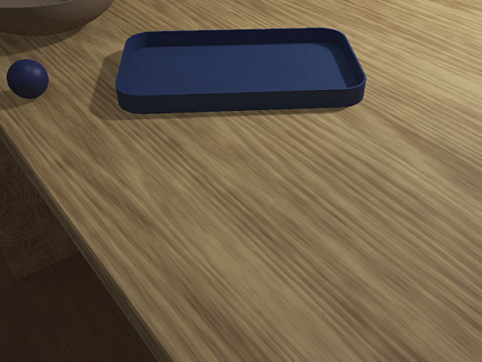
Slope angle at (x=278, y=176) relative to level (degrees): 0
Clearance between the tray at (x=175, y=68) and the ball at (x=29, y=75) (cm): 8
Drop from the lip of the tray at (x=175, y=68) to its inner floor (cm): 2
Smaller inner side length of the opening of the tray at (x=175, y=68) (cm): 16
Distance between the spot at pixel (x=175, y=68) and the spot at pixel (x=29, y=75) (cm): 17
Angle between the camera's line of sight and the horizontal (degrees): 39
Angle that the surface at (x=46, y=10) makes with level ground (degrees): 86
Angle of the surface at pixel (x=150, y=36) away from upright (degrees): 1
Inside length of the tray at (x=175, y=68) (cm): 27
